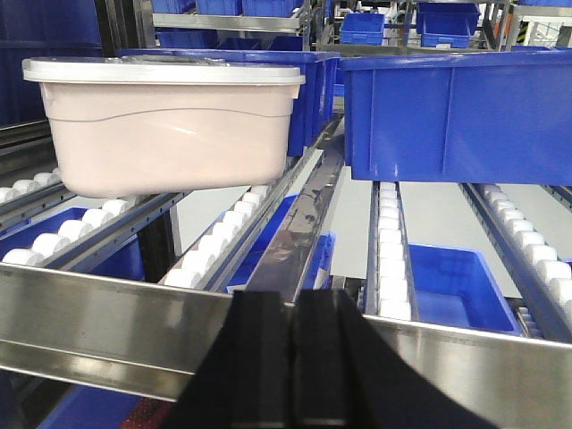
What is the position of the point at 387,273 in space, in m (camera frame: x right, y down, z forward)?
(0.089, 0.065, 0.389)

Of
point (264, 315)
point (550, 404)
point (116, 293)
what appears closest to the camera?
point (264, 315)

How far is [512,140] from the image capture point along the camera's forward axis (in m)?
0.596

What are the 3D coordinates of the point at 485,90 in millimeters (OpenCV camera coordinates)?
(258, -139, 578)

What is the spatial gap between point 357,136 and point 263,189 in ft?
0.528

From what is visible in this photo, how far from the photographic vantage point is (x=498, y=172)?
61.4cm

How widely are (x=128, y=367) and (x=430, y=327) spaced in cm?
21.9

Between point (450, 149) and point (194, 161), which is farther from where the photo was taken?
point (450, 149)

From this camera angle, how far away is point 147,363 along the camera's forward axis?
315 mm

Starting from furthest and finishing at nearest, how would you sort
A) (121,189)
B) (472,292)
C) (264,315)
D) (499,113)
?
(472,292), (499,113), (121,189), (264,315)

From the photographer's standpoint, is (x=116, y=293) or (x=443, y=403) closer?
(x=443, y=403)

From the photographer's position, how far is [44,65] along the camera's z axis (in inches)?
16.95

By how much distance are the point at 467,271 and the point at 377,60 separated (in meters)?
0.972

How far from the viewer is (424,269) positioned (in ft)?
4.533

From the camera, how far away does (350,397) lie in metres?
0.080

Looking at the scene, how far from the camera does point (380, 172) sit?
2.113 ft

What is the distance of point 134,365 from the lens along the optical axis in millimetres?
329

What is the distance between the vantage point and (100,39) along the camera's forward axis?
0.951 meters

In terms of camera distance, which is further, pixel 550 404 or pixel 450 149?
pixel 450 149

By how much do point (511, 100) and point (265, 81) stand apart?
1.051 ft

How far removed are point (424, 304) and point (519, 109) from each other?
862mm

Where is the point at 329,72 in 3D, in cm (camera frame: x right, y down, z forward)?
(9.4, -27.0, 95.4)

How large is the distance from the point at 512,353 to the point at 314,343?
22.0cm
